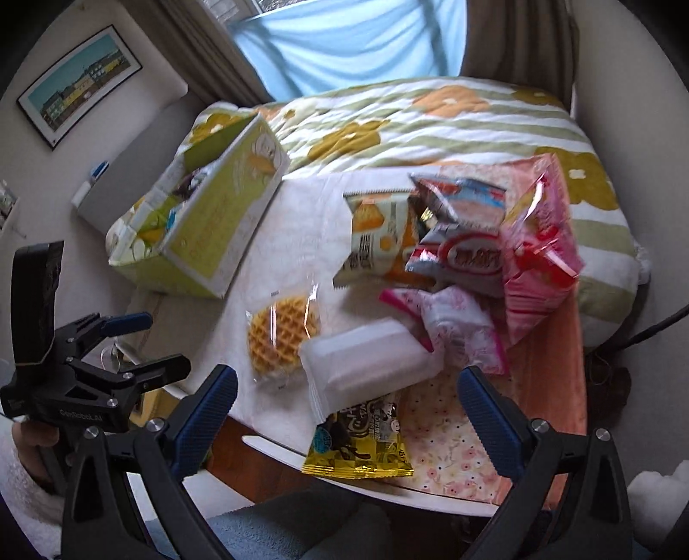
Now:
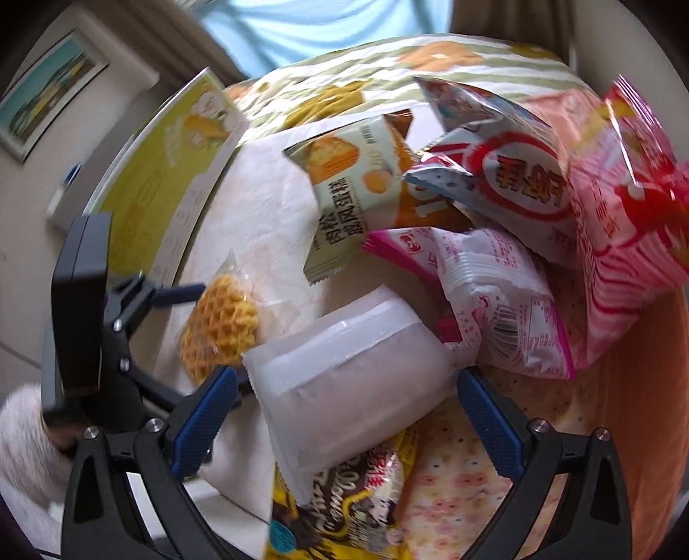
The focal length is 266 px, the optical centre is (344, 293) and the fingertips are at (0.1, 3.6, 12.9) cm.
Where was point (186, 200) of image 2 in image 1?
[244, 220]
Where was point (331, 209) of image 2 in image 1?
[357, 251]
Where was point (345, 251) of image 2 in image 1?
[358, 275]
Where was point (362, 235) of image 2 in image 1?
[370, 271]
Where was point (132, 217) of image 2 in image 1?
[207, 230]
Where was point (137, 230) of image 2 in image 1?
[209, 240]
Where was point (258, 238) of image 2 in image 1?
[304, 258]
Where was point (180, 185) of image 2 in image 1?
[241, 209]
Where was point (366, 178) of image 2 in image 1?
[381, 240]
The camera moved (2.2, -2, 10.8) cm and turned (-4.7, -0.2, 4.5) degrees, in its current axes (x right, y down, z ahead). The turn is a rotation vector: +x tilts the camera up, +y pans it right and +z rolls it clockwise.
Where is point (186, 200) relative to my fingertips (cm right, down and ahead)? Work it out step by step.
Same point in image 1: (244, 220)
Lens distortion: too large to triangulate
Depth by eye ≈ 24.9 cm
Right of the camera ≈ -18.0 cm
Down from the camera ≈ -10.6 cm
From the fingertips = (right, down, depth) − fingertips = (-18.0, -10.6, 24.9) − (0.1, 3.6, 12.9) = (-18.1, -14.2, 12.0) cm
Between the fingers? no
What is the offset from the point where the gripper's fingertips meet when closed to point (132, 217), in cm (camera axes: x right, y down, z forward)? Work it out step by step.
Same point in image 1: (207, 230)
Lens distortion: too large to triangulate
Depth by eye ≈ 18.7 cm
Right of the camera ≈ -20.5 cm
Down from the camera ≈ -7.4 cm
From the fingertips = (right, down, depth) − fingertips = (-20.5, -7.4, 18.7) − (0.1, 3.6, 12.9) = (-20.6, -11.0, 5.8) cm
Between the fingers? no
